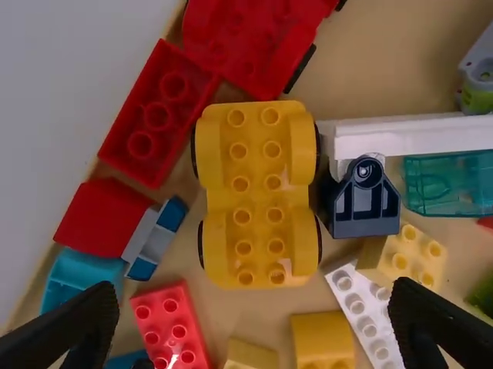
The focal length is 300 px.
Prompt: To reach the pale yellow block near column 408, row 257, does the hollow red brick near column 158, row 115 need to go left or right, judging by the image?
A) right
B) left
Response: A

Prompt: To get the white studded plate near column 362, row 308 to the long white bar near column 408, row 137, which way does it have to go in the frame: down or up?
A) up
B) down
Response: A

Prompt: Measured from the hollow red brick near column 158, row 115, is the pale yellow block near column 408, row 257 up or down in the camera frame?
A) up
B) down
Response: B

